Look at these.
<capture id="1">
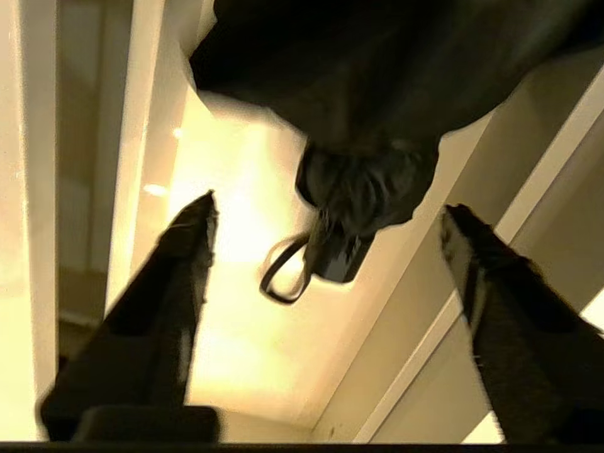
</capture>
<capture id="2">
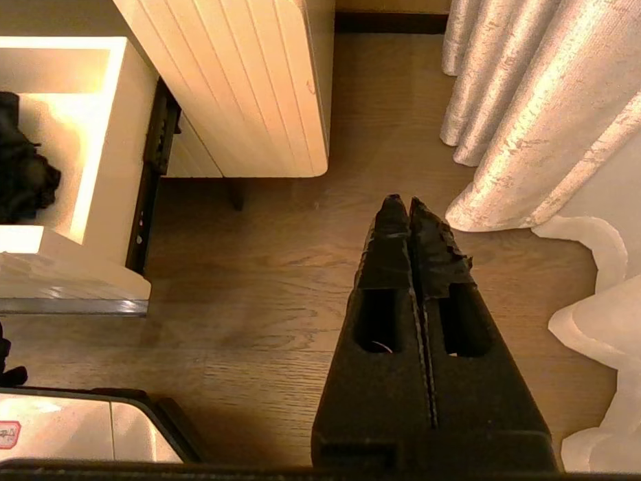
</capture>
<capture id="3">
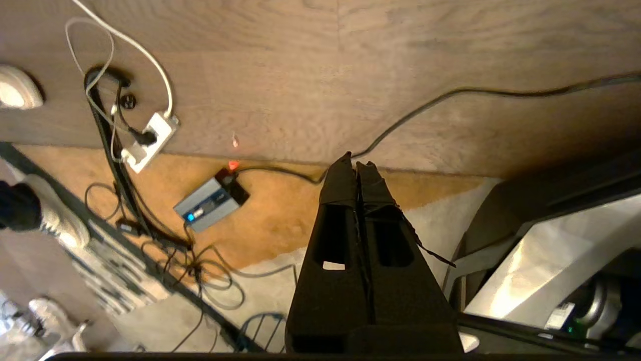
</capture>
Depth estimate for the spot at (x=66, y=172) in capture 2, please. Approx. 0.427 meters
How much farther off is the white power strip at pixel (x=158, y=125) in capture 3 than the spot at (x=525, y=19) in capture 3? Approx. 0.336 meters
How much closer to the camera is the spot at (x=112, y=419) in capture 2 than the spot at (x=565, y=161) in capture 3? 0.116 meters
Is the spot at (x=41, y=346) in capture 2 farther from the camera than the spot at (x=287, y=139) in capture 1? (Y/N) Y
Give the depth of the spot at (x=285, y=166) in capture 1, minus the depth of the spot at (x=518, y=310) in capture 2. -0.376 meters
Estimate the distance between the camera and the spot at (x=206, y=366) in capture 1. Approx. 0.332 meters
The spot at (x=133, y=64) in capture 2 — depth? Approx. 0.418 meters
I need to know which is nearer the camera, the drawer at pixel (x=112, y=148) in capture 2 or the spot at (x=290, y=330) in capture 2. The drawer at pixel (x=112, y=148) in capture 2
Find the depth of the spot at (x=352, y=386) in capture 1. Approx. 0.320 meters
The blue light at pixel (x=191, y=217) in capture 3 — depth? Approx. 0.921 meters
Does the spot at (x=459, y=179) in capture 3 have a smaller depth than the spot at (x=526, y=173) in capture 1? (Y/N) N
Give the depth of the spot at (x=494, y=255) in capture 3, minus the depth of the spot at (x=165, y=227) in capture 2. -0.249 meters
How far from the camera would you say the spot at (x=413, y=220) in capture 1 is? Approx. 0.268 meters
